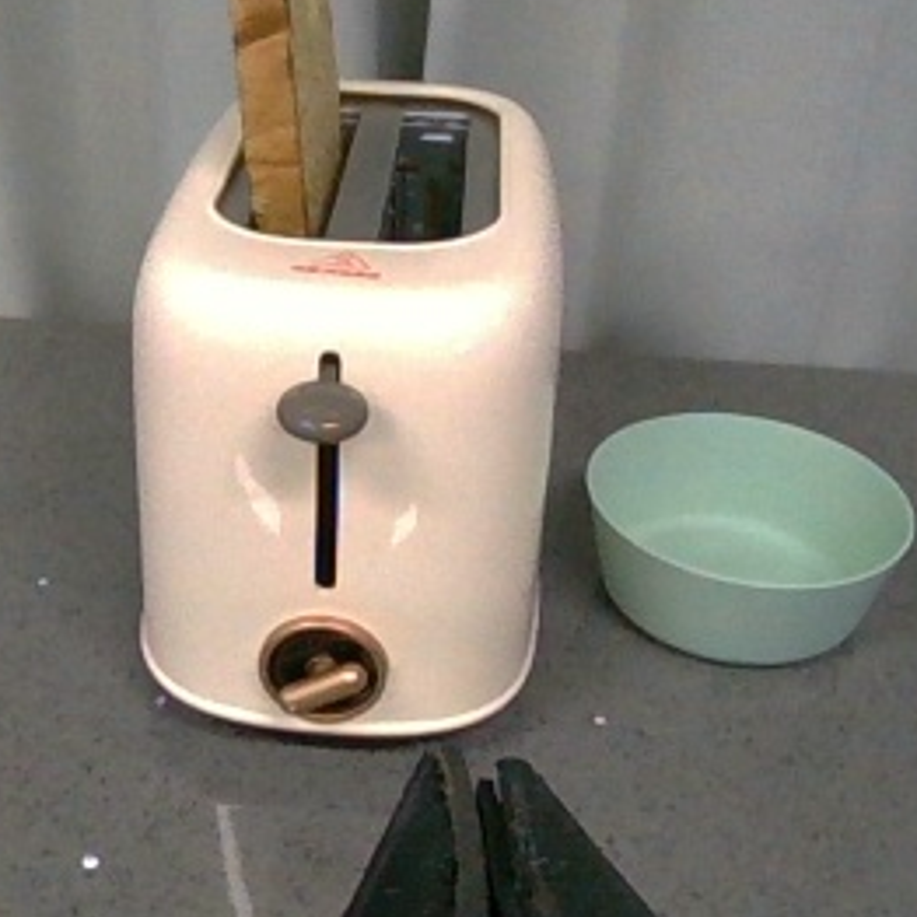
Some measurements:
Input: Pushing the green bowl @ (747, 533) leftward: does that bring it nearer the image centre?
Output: yes
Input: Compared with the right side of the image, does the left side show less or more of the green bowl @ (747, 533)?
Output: less
